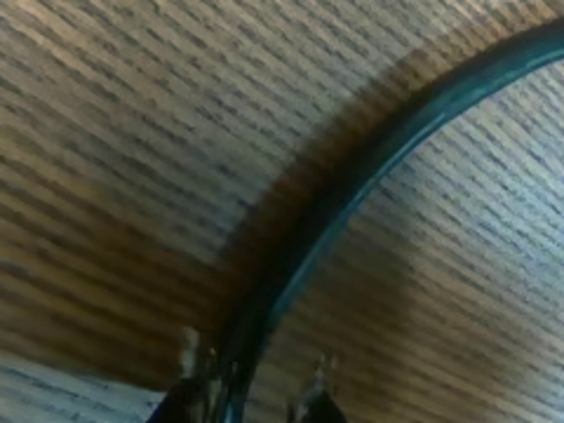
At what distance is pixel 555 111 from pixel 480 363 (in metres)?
0.043

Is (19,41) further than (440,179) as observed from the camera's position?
No

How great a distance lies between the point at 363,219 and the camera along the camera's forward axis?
0.108 meters

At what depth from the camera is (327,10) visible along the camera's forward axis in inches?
3.66

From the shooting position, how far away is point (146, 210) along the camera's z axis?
0.093m

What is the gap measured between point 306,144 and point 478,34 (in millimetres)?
29

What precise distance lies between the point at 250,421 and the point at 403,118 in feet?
0.160

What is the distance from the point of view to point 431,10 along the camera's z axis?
100 mm

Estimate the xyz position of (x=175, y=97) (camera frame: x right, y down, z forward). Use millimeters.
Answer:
(-13, -13, 89)

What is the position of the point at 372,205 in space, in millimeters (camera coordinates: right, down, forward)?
(13, -1, 107)

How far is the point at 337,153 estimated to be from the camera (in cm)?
10.2

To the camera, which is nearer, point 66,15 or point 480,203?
point 66,15

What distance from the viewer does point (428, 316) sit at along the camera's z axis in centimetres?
12.0

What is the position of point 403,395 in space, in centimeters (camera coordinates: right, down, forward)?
(1.9, 2.9, 12.5)

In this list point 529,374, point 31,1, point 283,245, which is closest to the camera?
point 31,1

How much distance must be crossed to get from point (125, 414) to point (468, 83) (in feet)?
0.211

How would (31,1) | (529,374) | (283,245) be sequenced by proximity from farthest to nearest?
(529,374), (283,245), (31,1)

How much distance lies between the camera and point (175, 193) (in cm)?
9.4

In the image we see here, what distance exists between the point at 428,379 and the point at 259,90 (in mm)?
59

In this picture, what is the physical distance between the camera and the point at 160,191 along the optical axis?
0.304 ft

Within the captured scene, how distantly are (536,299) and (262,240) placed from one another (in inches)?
2.14

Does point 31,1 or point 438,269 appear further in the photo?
point 438,269

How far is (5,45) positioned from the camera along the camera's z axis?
3.09 inches
